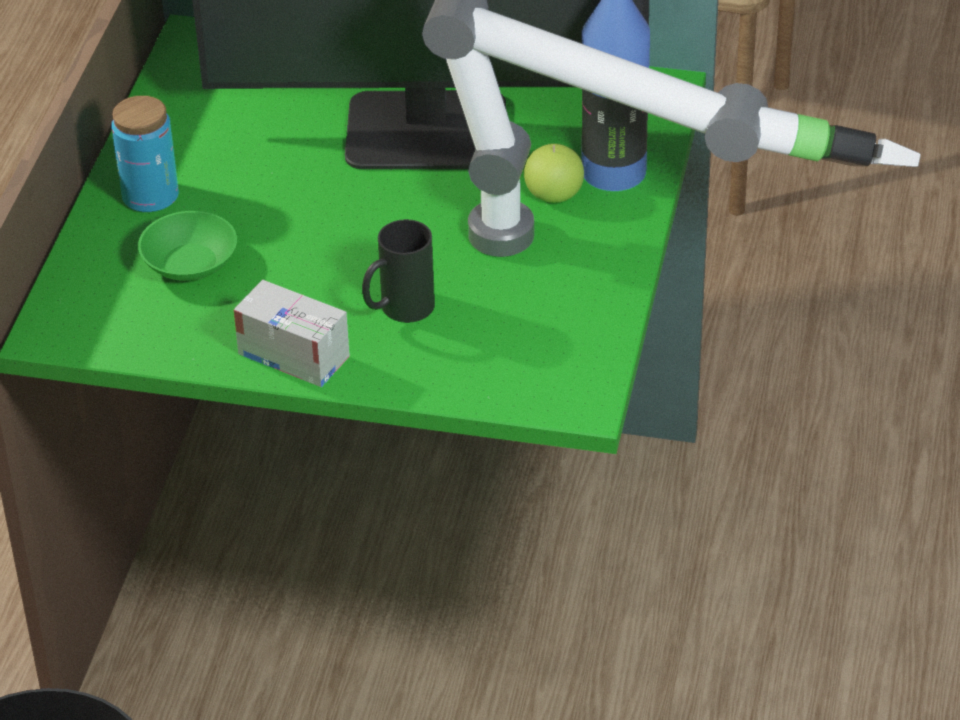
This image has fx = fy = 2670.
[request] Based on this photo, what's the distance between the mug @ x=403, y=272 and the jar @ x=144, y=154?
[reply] approx 0.41 m
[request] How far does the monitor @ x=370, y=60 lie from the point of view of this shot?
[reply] The camera is 3.62 m from the monitor @ x=370, y=60.
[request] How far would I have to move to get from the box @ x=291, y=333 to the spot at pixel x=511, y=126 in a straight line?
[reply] Looks like 0.41 m.
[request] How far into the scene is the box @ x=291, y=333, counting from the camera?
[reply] I'd estimate 3.30 m.
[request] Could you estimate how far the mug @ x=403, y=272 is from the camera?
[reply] 3.36 m from the camera.
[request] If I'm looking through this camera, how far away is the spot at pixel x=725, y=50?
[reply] The camera is 5.08 m from the spot at pixel x=725, y=50.
